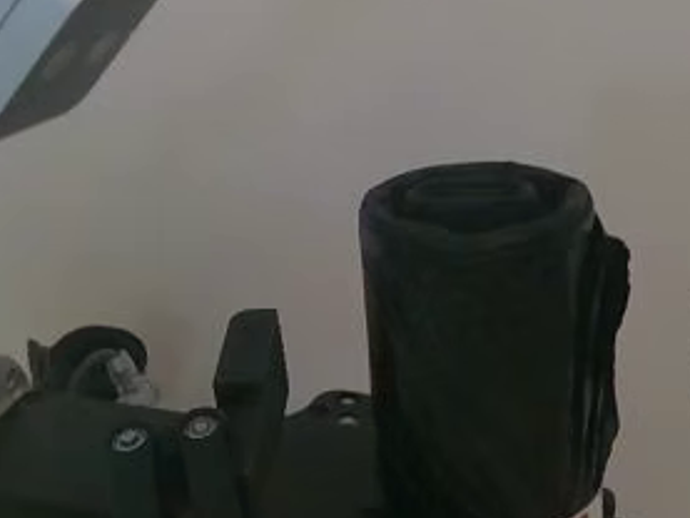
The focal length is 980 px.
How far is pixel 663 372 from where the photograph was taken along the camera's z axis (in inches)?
13.39

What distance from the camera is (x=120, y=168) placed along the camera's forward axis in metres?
0.479

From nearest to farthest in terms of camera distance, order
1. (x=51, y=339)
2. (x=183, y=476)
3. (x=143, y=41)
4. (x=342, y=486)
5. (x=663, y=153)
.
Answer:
(x=183, y=476) → (x=342, y=486) → (x=663, y=153) → (x=143, y=41) → (x=51, y=339)

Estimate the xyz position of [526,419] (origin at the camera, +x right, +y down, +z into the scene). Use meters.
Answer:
(0.033, 0.028, 0.176)

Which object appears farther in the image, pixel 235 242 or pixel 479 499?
pixel 235 242

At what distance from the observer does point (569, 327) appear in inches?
6.77

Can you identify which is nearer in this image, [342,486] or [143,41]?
[342,486]

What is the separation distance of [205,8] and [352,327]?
0.148m

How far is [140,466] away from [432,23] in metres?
0.240

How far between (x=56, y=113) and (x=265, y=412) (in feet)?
0.319

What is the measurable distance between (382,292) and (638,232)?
0.175m

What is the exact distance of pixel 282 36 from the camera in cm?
39.4

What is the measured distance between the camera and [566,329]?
0.563 feet

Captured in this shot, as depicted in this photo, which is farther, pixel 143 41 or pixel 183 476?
pixel 143 41

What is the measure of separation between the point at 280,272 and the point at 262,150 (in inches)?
2.15

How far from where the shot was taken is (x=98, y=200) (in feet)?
1.624

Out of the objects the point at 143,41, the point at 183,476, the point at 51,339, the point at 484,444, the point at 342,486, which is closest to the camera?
the point at 183,476

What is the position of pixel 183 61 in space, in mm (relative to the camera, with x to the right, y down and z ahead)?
(-70, -87, 432)

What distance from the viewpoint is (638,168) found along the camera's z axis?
0.321 m

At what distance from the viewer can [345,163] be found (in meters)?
0.396

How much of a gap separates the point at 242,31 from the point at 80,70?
0.656ft

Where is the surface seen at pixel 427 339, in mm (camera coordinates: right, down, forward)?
(15, 14, 172)

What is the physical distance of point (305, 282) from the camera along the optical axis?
43.0 centimetres
